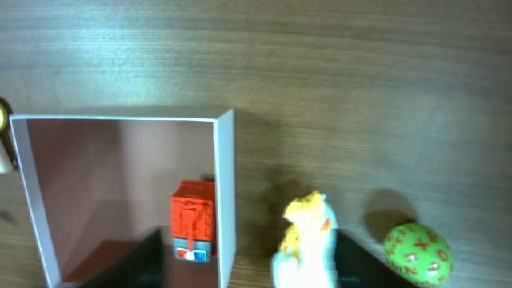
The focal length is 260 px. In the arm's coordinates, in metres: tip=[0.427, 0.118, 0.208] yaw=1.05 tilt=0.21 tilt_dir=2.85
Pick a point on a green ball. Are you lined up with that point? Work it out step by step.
Green ball: at (417, 248)
Spot straight below the gripper: (263, 132)
Gap right in the image ≈ 0.164 m
Gap up in the image ≈ -0.111 m
Image right, in the arm's axes = (cos(yaw), sin(yaw)) = (cos(1.05), sin(1.05)) = (0.498, 0.867)
Image up, in the arm's axes = (-sin(yaw), cos(yaw)) = (-0.867, 0.498)
Move = gap right · image right + gap up · image up = 0.164 · (0.498, 0.867) + (-0.111) · (-0.867, 0.498) = (0.178, 0.087) m
Goal = tip + move = (0.427, 0.118) + (0.178, 0.087) = (0.605, 0.205) m
Length of the move = √(0.178² + 0.087²) = 0.198 m
Lined up (within 0.02 m)? 0.198 ≥ 0.02, so no
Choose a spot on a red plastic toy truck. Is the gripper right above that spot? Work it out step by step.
Red plastic toy truck: at (193, 200)
Spot straight below the gripper: (263, 132)
Gap right in the image ≈ -0.070 m
Gap up in the image ≈ -0.060 m
Image right, in the arm's axes = (cos(yaw), sin(yaw)) = (cos(1.05), sin(1.05)) = (0.498, 0.867)
Image up, in the arm's axes = (-sin(yaw), cos(yaw)) = (-0.867, 0.498)
Move = gap right · image right + gap up · image up = -0.070 · (0.498, 0.867) + (-0.060) · (-0.867, 0.498) = (0.017, -0.091) m
Goal = tip + move = (0.427, 0.118) + (0.017, -0.091) = (0.444, 0.027) m
Length of the move = √(0.017² + (-0.091)²) = 0.093 m
Lined up (within 0.02 m)? 0.093 ≥ 0.02, so no
